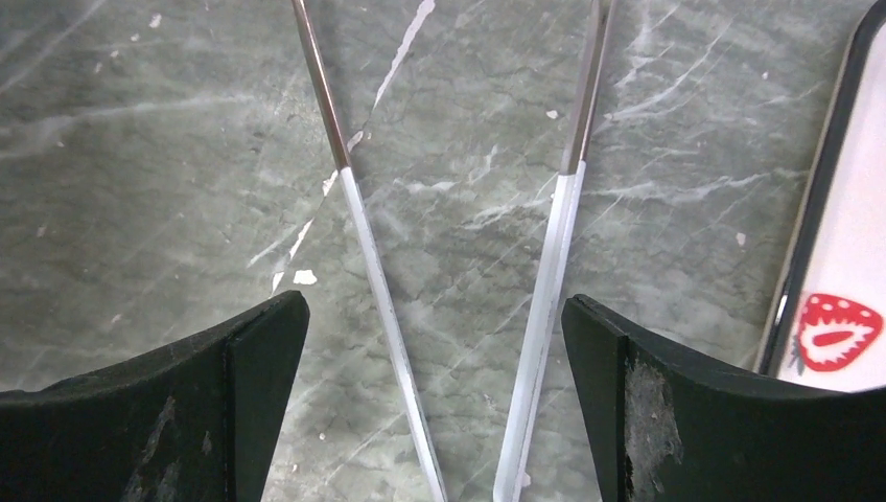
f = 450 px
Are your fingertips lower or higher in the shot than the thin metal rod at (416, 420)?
The fingertips are higher in the shot.
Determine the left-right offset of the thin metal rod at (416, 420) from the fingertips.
Close to 0.3 inches to the left.
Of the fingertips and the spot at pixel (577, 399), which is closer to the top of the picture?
The fingertips are nearer the top of the picture than the spot at pixel (577, 399).
